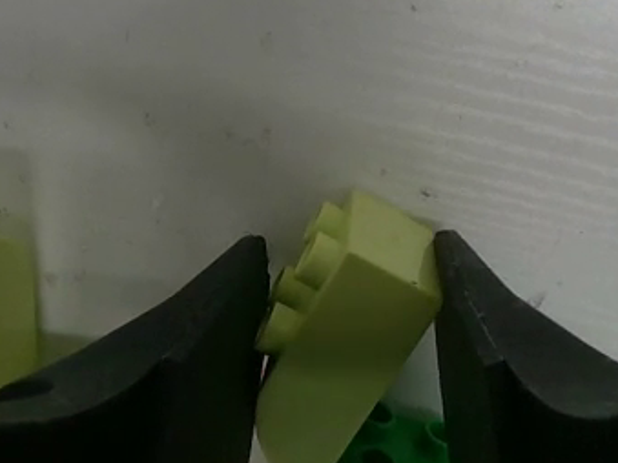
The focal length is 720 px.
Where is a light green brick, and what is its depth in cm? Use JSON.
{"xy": [356, 305], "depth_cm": 12.1}
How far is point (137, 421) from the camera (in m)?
0.067
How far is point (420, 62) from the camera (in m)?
0.142
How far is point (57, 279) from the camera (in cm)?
15.3
